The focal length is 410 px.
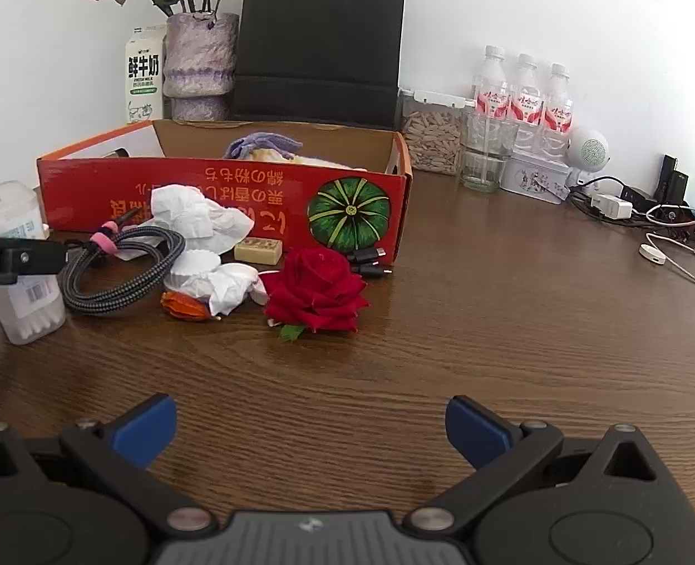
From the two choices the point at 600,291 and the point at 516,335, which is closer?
the point at 516,335

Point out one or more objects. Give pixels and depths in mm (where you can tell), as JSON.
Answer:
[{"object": "coiled braided cable", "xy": [119, 273]}, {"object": "small yellow block", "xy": [257, 251], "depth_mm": 290}]

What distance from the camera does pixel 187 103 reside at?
60.8 cm

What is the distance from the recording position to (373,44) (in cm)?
53.5

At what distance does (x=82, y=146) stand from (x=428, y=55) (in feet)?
1.840

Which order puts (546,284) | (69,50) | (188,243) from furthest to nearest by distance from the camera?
(69,50) → (546,284) → (188,243)

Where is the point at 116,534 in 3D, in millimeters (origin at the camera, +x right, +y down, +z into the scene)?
(-32, 36, 44)

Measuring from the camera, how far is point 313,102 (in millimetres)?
592

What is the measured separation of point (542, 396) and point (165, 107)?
72.2 cm

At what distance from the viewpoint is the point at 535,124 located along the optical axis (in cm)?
61.3

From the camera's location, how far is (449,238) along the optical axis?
383 millimetres

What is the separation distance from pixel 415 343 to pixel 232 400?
107 mm

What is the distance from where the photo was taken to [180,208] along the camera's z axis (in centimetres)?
27.1

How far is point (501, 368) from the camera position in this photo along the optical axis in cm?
21.9

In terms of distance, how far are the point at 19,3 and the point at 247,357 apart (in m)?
1.121

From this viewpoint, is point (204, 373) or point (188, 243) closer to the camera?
point (204, 373)

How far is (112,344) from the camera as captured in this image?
0.651ft

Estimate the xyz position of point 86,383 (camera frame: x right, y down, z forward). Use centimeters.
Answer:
(-12.7, 4.9, 17.0)
